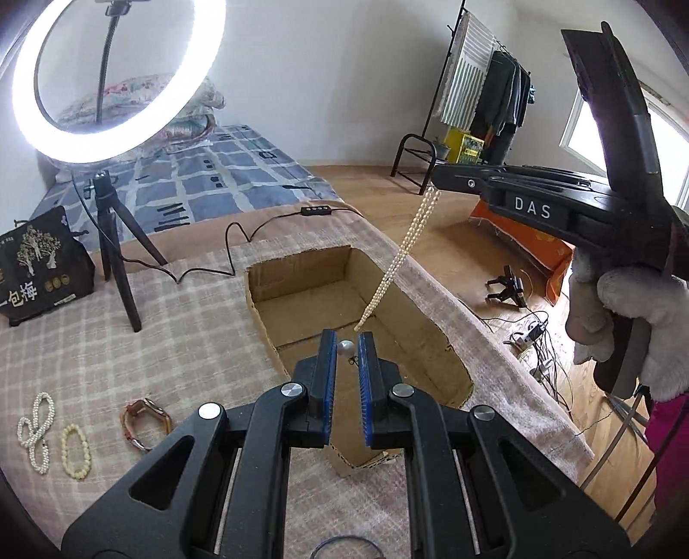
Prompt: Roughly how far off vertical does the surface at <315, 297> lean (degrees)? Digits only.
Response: 88

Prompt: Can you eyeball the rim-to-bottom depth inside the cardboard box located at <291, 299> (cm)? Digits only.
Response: 5.6

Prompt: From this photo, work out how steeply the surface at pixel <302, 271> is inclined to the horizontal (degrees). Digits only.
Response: 78

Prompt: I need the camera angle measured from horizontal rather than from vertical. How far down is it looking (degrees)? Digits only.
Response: 42

